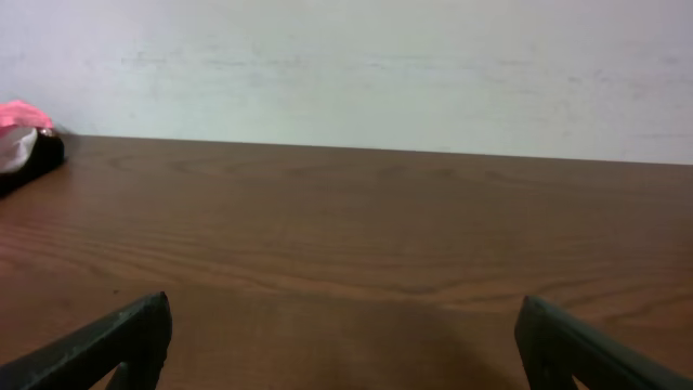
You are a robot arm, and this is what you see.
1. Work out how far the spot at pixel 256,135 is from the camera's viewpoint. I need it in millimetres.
637 mm.
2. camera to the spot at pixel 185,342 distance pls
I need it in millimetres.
284 mm.
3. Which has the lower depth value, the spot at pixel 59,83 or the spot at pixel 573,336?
The spot at pixel 573,336.
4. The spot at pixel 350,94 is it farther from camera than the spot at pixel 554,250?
Yep.
